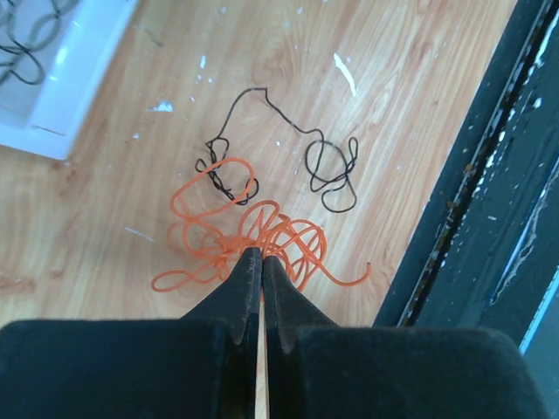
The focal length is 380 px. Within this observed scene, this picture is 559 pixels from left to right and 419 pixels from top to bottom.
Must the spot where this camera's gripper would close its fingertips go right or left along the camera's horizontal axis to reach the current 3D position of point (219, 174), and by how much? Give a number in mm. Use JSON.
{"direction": "left", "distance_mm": 38}

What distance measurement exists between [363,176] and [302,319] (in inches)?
9.41

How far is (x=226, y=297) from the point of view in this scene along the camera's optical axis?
95 mm

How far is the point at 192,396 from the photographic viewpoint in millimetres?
31

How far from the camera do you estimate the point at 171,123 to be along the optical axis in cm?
26.6

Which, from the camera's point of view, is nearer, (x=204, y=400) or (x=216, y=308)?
(x=204, y=400)

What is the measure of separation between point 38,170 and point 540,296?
44.4 cm

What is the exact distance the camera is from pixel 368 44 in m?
0.29

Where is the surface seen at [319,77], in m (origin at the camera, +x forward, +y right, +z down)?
(0.284, 0.029, -0.099)

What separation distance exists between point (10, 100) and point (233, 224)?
169mm

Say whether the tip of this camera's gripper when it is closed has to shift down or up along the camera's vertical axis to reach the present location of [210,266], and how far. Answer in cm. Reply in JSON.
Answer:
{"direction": "down", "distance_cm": 2.4}

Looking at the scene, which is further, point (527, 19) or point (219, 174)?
point (527, 19)

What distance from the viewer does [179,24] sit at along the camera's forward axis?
25.6 cm

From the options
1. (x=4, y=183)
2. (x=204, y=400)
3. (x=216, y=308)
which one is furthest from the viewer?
(x=4, y=183)

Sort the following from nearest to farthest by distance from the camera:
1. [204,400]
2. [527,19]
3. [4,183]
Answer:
[204,400], [4,183], [527,19]

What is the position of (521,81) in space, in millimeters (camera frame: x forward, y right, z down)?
(328, 206, -109)

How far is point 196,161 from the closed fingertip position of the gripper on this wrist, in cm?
14.8

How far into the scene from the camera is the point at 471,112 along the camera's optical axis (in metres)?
0.32

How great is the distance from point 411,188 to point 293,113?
0.12 m

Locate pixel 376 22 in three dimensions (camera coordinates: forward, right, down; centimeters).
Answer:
(28.7, 7.2, -14.1)

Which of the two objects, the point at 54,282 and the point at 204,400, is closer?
the point at 204,400

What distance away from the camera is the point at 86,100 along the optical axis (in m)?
0.22

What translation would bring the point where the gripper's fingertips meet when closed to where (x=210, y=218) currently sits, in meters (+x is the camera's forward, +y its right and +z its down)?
(0.136, -0.046, -0.013)

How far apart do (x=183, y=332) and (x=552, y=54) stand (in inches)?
15.90

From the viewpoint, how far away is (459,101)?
1.032 ft

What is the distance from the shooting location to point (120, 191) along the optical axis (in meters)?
0.27

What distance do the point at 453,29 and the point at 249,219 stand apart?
0.22m
